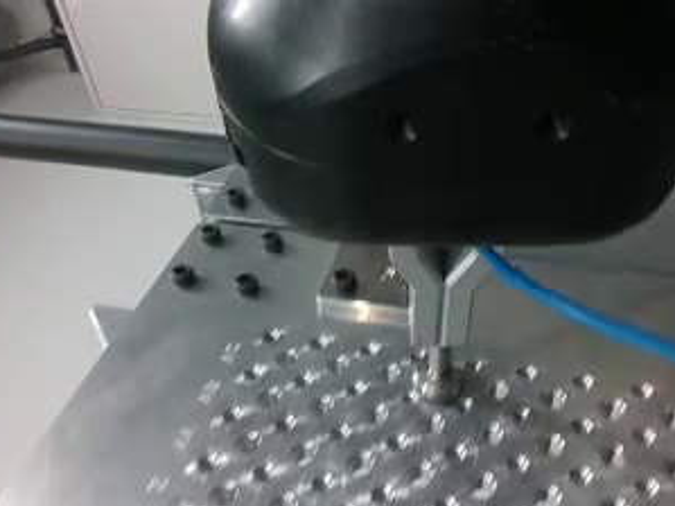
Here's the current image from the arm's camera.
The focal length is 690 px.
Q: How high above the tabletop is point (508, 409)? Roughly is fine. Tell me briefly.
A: Its height is 0.00 m.
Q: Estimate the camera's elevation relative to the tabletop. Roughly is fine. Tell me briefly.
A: It's 0.20 m up.
